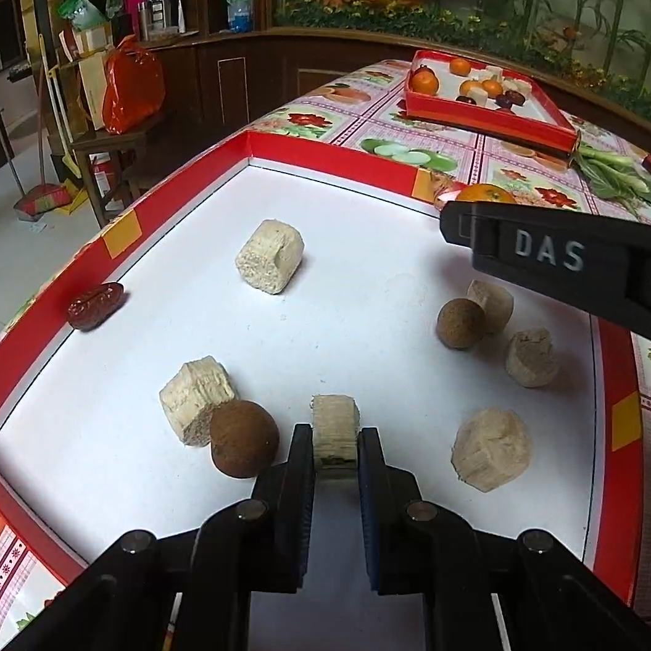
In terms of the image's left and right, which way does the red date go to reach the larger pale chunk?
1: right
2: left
1
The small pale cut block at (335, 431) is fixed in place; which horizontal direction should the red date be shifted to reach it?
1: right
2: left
1
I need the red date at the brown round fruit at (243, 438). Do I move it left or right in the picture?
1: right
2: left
1
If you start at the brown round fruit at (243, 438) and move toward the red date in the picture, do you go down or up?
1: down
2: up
2
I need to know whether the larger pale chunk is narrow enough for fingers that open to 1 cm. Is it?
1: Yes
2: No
2
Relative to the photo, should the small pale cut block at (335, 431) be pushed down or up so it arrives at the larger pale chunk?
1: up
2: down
1
